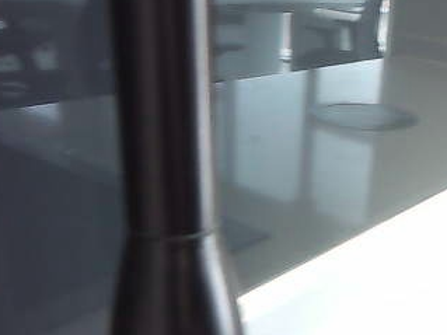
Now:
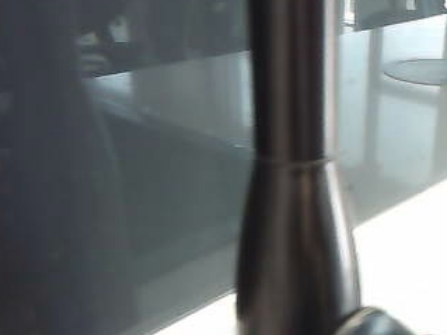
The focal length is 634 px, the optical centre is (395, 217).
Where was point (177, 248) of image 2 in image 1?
[62, 311]
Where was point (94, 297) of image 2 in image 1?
out of view
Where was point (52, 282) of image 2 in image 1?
out of view
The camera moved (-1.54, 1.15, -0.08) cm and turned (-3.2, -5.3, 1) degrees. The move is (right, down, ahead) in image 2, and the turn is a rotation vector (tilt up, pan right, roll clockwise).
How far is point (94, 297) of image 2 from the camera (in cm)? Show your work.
Match in image 1: out of view, so can't triangulate
Estimated depth ≈ 23.3 cm
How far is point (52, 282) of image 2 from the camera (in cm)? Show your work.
Match in image 1: out of view, so can't triangulate
Estimated depth ≈ 21.9 cm
